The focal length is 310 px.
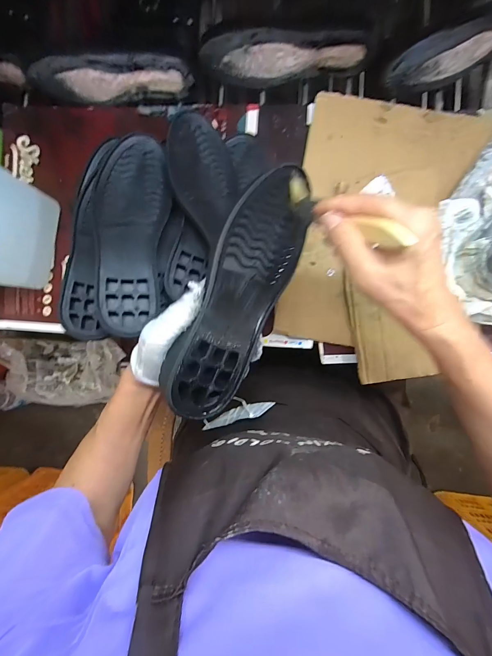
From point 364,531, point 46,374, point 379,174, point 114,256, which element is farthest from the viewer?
point 46,374

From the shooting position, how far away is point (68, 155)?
44.9cm

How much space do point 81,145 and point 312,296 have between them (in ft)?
1.320

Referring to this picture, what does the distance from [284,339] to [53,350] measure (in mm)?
1093

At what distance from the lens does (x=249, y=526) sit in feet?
0.559

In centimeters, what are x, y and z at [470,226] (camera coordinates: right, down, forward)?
(26.9, -12.1, 36.7)

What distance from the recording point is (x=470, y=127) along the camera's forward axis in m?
0.396

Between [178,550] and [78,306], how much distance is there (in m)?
0.289

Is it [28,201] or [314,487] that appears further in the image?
[28,201]

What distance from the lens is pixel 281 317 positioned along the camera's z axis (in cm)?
40.4

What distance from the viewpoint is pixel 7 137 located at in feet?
1.500

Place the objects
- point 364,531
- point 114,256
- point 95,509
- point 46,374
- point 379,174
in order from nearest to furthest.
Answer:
point 364,531 → point 95,509 → point 114,256 → point 379,174 → point 46,374

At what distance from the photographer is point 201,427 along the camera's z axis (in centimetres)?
41.9

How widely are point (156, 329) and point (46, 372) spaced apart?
1015 millimetres

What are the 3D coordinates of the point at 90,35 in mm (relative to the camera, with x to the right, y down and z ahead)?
(-256, -480, 504)

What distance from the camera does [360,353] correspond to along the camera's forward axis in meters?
0.395

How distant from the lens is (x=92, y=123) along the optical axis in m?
0.468

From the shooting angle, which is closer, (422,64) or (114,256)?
(114,256)

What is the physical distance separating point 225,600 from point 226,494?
57mm

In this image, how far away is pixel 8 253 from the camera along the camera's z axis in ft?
1.201

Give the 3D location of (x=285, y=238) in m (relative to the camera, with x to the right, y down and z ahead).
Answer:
(0.038, -0.087, 0.296)

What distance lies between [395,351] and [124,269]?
346mm

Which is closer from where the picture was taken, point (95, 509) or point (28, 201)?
point (95, 509)
